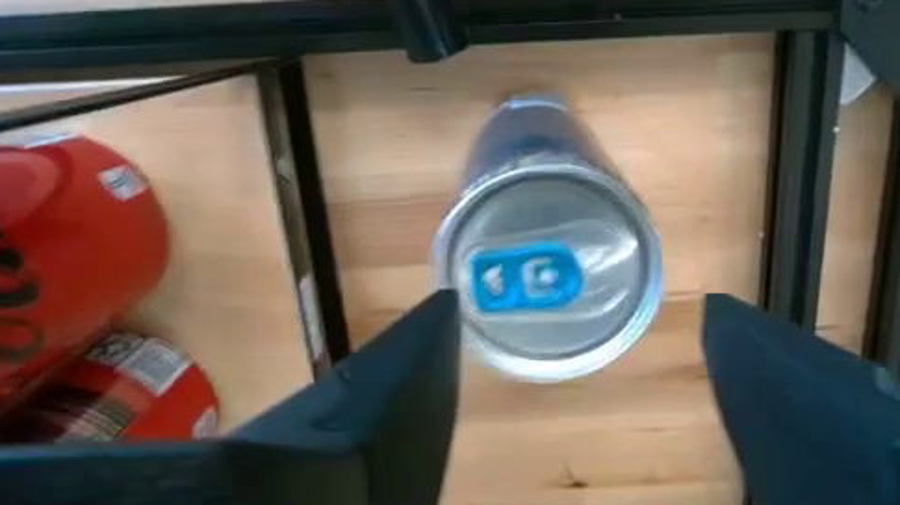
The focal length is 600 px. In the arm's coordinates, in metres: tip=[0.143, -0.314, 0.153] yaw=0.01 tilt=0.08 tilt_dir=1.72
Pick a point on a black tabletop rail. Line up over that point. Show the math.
Black tabletop rail: at (798, 194)
Going straight down, the gripper lands at: (588, 262)
Error right in the image ≈ 0.098 m
Error up in the image ≈ -0.014 m (as if seen from straight overhead; perspective puts the point's pixel above the landing spot)
Image right, in the arm's axes = (cos(yaw), sin(yaw)) = (cos(0.01), sin(0.01)) = (1.000, 0.010)
Image up, in the arm's axes = (-sin(yaw), cos(yaw)) = (-0.010, 1.000)
Move = error right × image right + error up × image up = 0.098 × (1.000, 0.010) + (-0.014) × (-0.010, 1.000) = (0.098, -0.013) m
Target = tip + move = (0.143, -0.314) + (0.098, -0.013) = (0.241, -0.327) m
Distance to move = √(0.098² + (-0.013)²) = 0.099 m
Lined up before moving (within 0.02 m)? 0.099 ≥ 0.02, so no
